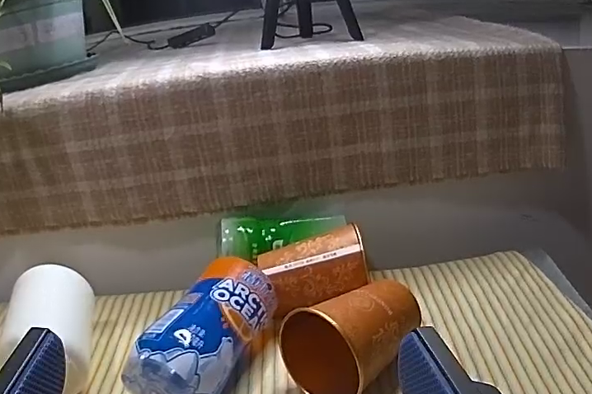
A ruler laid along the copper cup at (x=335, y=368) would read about 10 cm.
